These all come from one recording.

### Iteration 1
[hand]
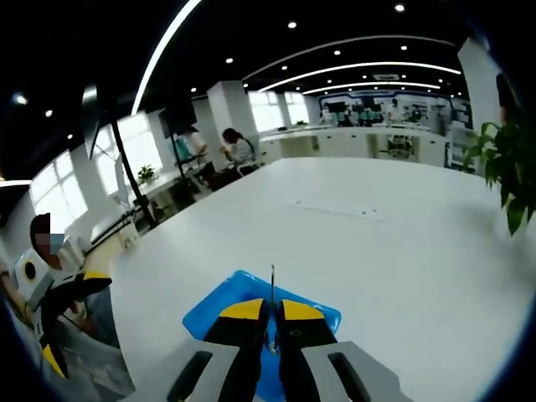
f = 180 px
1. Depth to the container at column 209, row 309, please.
0.22 m
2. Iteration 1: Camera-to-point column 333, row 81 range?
4.51 m
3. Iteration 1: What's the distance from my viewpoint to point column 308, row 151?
3.58 m

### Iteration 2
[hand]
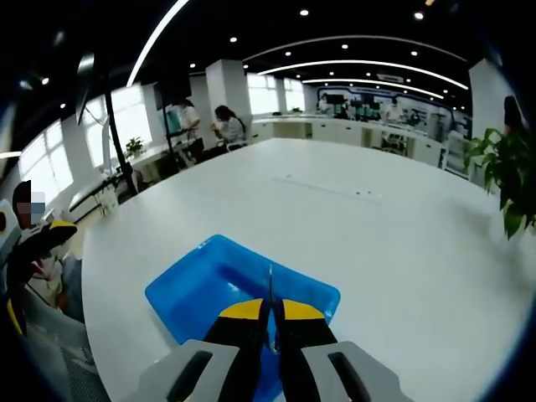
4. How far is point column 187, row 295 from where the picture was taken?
0.19 m
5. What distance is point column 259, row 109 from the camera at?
4.60 m
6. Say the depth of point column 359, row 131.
2.02 m
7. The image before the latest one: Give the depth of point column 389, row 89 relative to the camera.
3.48 m
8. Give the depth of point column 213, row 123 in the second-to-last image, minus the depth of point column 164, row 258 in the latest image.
3.83 m

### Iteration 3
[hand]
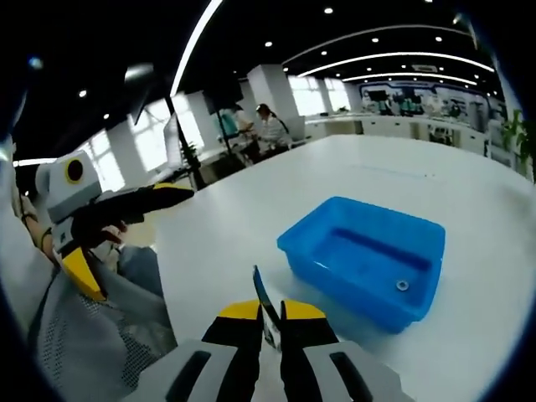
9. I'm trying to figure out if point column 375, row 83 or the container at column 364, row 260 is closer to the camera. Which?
the container at column 364, row 260
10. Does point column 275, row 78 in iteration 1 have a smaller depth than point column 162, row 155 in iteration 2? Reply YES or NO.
NO
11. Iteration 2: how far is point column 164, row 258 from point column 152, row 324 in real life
0.13 m

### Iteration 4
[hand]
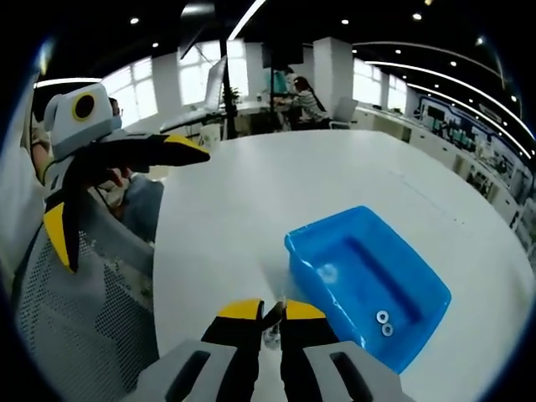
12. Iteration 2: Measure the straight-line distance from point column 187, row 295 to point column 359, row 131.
2.59 m

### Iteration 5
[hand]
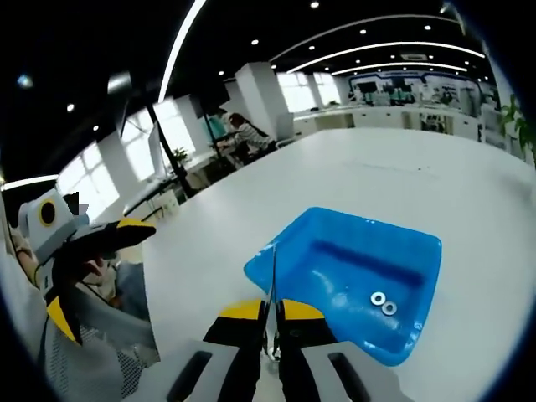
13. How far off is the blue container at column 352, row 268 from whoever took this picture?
0.18 m
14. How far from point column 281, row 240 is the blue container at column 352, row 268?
0.09 m
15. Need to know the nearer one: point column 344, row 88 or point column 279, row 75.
point column 279, row 75
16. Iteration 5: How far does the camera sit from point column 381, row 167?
0.37 m
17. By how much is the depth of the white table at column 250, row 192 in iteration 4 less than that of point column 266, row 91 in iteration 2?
4.21 m
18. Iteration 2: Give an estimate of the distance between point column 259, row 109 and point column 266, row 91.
0.71 m
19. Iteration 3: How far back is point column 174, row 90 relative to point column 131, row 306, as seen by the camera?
2.55 m
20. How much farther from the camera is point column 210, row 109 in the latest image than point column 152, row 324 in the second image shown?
1.35 m
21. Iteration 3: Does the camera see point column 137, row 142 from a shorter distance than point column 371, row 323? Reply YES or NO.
NO
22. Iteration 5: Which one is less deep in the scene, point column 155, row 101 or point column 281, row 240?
point column 281, row 240
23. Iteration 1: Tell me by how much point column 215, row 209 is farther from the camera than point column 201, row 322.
0.43 m
